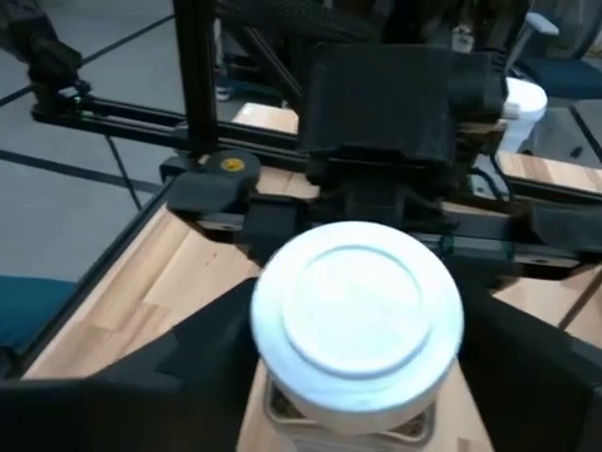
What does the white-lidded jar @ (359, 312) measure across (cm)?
~4.5 cm.
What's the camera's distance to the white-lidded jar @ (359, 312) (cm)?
~8.4 cm.
